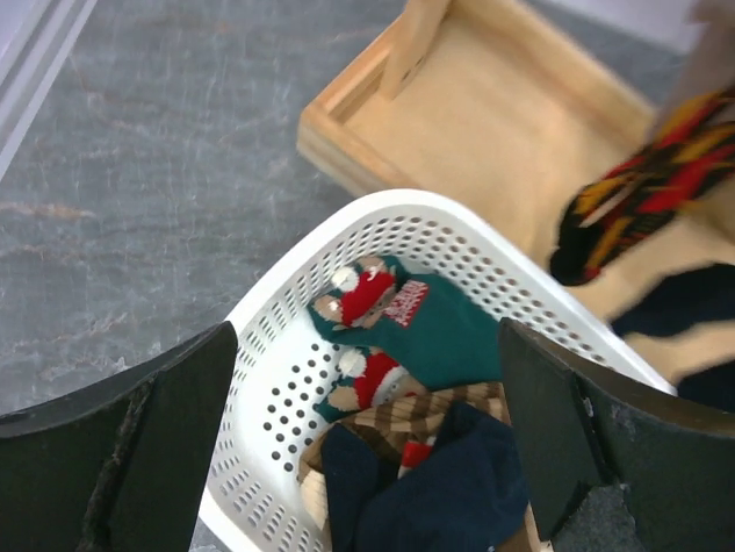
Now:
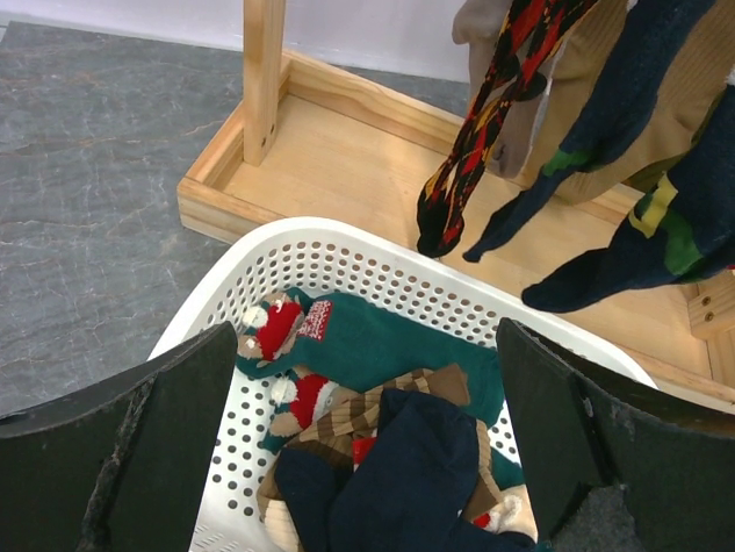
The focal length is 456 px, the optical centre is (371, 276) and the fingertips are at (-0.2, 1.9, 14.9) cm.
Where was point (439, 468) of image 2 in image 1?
[486, 504]
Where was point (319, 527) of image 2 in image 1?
[350, 515]
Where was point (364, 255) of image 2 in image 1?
[480, 250]
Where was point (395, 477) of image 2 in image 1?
[438, 498]
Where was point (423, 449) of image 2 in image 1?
[476, 481]
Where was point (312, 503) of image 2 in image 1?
[350, 490]
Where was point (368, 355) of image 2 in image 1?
[448, 353]
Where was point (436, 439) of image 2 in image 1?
[493, 474]
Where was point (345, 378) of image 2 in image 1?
[418, 371]
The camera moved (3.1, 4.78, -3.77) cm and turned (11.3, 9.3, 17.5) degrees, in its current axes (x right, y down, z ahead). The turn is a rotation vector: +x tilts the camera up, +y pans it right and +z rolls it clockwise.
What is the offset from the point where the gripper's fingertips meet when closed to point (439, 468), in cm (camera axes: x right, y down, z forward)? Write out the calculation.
In image 1: (486, 504)
Lens distortion: small
Without the rotation = (486, 504) rotated by (-11.3, -9.3, -17.5) degrees = (501, 576)
Parallax in y = 576 - 468 = 108 px
Pixels from centre = 576 - 276 = 300 px
Depth = (focal length * move down - pixels from centre * move ahead) / parallax = (456 * 4.78 - 300 * (-3.77)) / 108 = (2179.68 - (-1131)) / 108 = 3310.68 / 108 = 30.7 cm
Right of the camera = (x - centre x) * depth / focal length = (439 - 371) * 30.7 / 456 = 4.6 cm
Down from the camera = (y - centre y) * depth / focal length = (468 - 276) * 30.7 / 456 = 12.9 cm
Offset = (right, down, depth) - fingertips = (4.6, 12.9, 30.7) - (-0.2, 1.9, 14.9) = (4.8, 11.0, 15.8) cm
Between the fingers? no
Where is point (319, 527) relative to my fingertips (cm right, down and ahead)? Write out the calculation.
In image 1: (350, 515)
Lens distortion: small
Without the rotation = (350, 515) rotated by (-11.3, -9.3, -17.5) degrees = (367, 653)
Parallax in y = 653 - 527 = 126 px
Pixels from centre = 653 - 276 = 377 px
Depth = (focal length * move down - pixels from centre * move ahead) / parallax = (456 * 4.78 - 377 * (-3.77)) / 126 = (2179.68 - (-1421.29)) / 126 = 3600.97 / 126 = 28.6 cm
Right of the camera: about -3.3 cm
Down from the camera: about 15.9 cm
Offset = (right, down, depth) - fingertips = (-3.3, 15.9, 28.6) - (-0.2, 1.9, 14.9) = (-3.1, 14.0, 13.7) cm
Between the fingers? no
